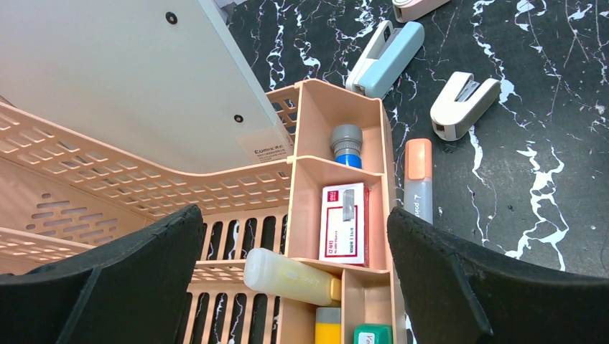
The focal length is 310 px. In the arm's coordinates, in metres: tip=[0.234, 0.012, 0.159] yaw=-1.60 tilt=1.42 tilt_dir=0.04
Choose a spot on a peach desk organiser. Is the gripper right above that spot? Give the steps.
Peach desk organiser: pixel (85, 193)
Spot straight below the gripper: (356, 263)
Gap right in the picture ≈ -0.266 m
Gap up in the picture ≈ 0.086 m
Picture right, in the arm's axes = (cos(yaw), sin(yaw)) = (cos(-1.60), sin(-1.60)) = (-0.029, -1.000)
Picture up, in the arm's axes = (-sin(yaw), cos(yaw)) = (1.000, -0.029)
Move = gap right × picture right + gap up × picture up = -0.266 × (-0.029, -1.000) + 0.086 × (1.000, -0.029) = (0.094, 0.264) m
Target = tip + move = (0.234, 0.012) + (0.094, 0.264) = (0.328, 0.276) m
Length of the move = √(0.094² + 0.264²) = 0.280 m
Lined up (within 0.02 m)? 0.280 ≥ 0.02, so no
